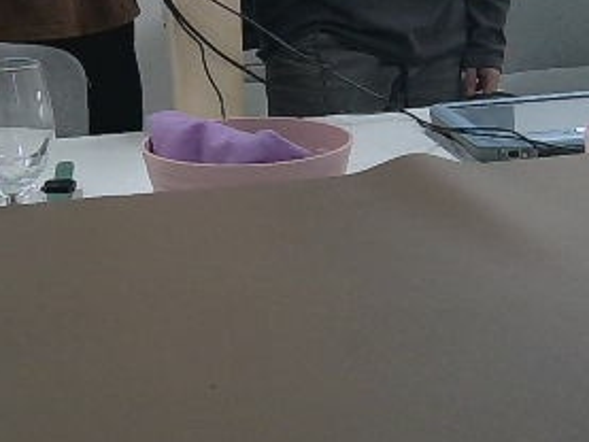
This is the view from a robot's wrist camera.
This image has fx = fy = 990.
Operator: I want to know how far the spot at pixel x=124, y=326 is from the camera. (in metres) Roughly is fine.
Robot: Roughly 0.50 meters
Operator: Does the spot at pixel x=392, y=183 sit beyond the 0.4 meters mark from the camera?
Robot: Yes
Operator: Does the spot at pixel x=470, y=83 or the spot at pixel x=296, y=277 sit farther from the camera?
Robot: The spot at pixel x=470, y=83
